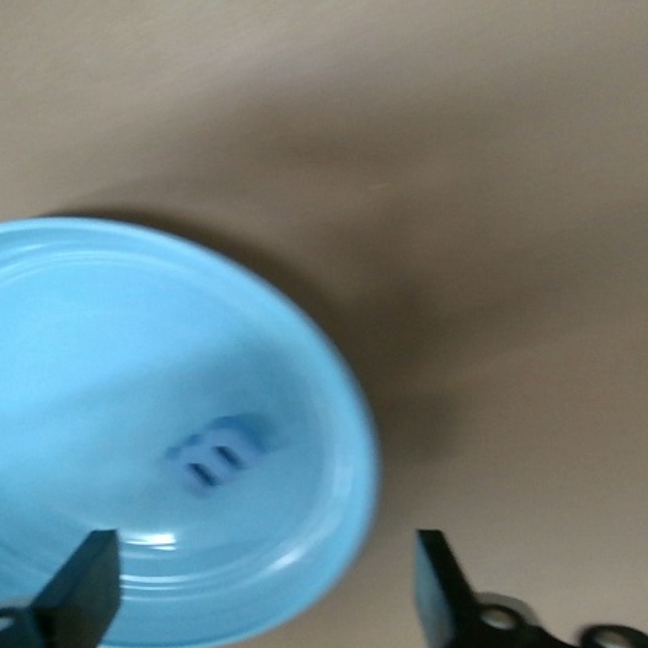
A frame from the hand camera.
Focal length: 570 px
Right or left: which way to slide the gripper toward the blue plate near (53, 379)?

left

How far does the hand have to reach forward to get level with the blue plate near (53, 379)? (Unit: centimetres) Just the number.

5.2

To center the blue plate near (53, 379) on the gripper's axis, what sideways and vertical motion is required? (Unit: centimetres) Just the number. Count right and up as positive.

[-8.5, 4.1]

